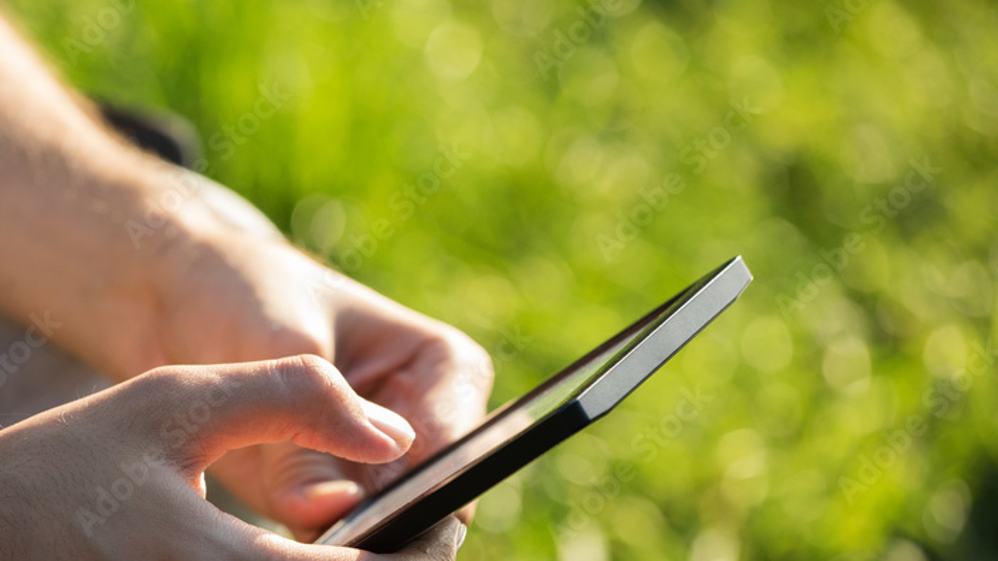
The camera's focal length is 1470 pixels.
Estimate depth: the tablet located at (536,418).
It's roughly 41.5 centimeters from the lens.
